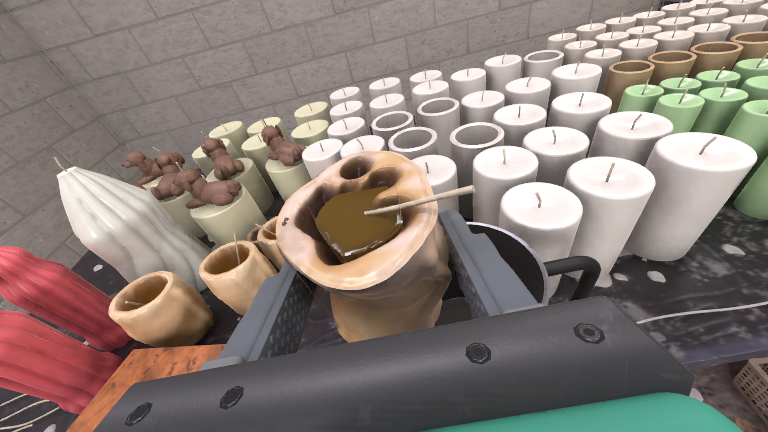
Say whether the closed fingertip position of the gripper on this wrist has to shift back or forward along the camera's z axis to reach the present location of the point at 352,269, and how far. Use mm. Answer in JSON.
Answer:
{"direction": "back", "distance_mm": 65}

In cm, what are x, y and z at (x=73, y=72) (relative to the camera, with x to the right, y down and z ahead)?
(-218.4, -100.9, 200.2)

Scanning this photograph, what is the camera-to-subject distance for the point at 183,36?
75.97 inches

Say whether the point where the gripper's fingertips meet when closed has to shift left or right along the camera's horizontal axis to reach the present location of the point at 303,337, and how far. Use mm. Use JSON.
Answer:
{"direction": "left", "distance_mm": 89}

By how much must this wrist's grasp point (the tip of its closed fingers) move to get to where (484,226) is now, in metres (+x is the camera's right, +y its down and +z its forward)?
(0.081, -0.006, 0.067)

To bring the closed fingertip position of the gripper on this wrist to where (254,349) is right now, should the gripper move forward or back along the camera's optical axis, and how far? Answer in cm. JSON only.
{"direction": "back", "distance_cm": 6.5}

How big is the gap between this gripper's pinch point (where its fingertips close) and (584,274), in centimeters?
16.1

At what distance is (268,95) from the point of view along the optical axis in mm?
2222

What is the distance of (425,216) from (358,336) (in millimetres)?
79

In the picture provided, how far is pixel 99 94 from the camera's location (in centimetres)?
210.6

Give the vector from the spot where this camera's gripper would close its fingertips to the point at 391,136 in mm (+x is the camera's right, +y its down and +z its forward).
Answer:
(14, -129, 260)

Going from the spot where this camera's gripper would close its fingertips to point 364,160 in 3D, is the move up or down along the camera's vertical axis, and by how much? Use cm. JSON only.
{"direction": "up", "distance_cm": 4.2}

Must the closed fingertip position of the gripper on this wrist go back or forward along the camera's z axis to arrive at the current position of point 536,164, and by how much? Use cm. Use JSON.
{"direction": "forward", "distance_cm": 13.1}

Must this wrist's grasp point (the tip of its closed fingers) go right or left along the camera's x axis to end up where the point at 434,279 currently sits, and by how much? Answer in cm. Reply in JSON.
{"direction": "right", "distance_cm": 2.4}

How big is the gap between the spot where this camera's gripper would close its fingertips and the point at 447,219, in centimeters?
4.0

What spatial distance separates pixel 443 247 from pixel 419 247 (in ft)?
0.120

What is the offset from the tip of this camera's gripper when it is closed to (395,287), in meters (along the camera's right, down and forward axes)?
(0.007, 0.009, -0.059)

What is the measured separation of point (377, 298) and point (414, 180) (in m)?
0.048

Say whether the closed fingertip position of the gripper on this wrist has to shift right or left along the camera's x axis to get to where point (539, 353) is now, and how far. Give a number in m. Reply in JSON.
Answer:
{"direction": "right", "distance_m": 0.032}

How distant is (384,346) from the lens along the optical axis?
0.200 feet
